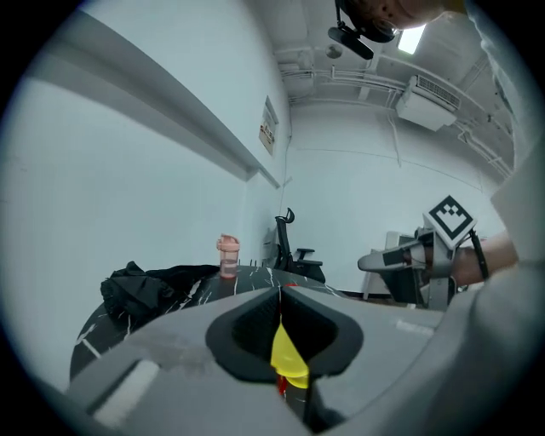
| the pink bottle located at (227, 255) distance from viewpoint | 49.1 centimetres |
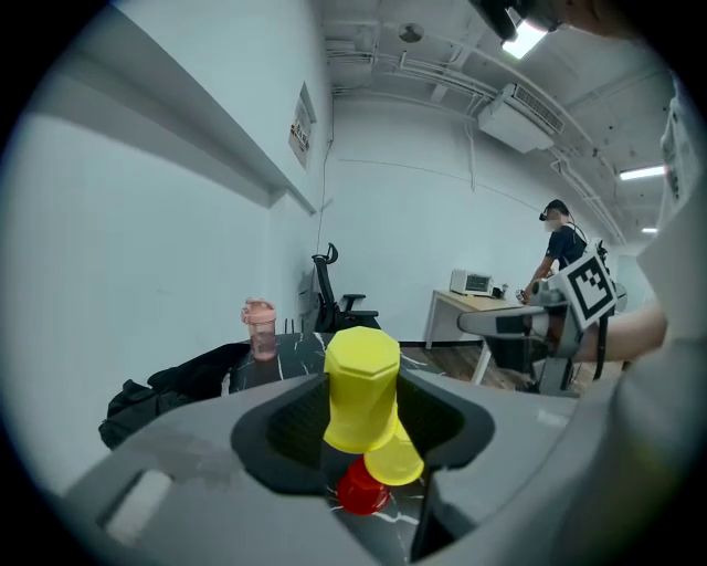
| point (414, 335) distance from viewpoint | 192.2 centimetres |
